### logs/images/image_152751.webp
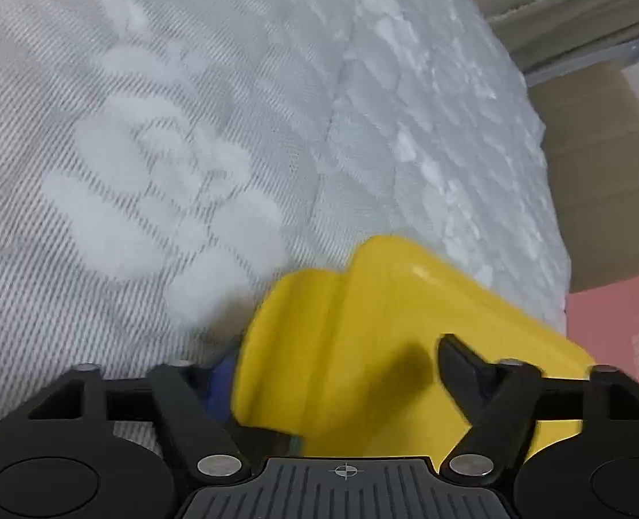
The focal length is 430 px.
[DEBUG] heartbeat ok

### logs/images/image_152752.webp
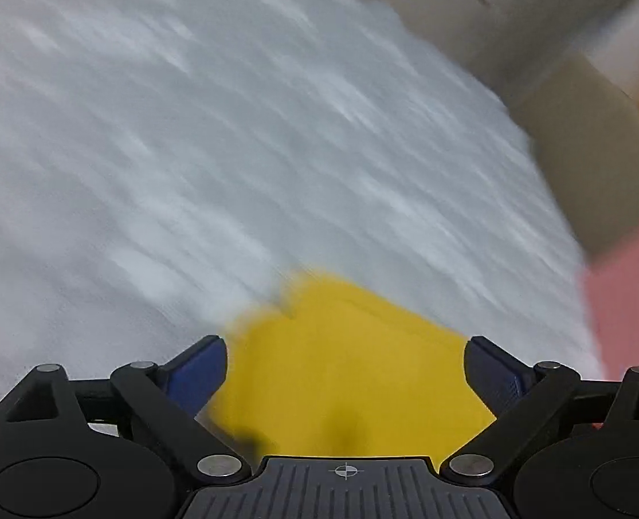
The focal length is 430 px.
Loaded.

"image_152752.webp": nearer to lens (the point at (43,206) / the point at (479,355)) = the point at (479,355)
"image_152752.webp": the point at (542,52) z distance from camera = 167 centimeters
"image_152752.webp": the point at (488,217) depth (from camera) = 62 centimeters
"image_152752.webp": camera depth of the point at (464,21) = 176 centimeters
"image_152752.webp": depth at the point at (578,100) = 102 centimeters
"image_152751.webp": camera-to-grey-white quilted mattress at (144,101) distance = 18 centimeters
